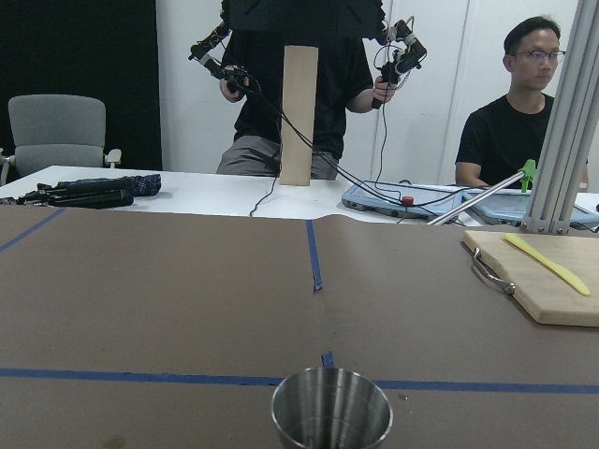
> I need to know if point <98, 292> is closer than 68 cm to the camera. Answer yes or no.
yes
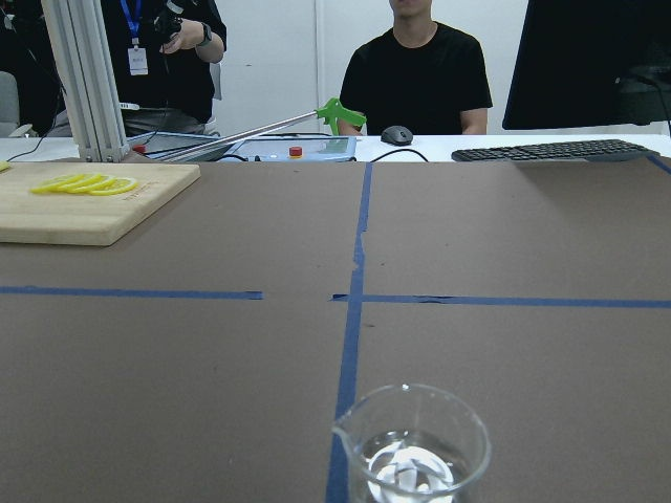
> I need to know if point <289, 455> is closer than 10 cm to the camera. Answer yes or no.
no
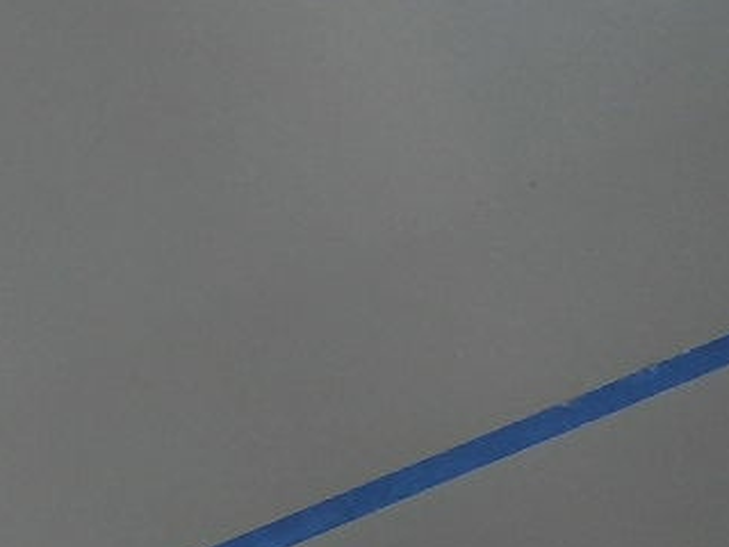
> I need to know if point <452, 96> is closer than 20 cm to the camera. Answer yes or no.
no
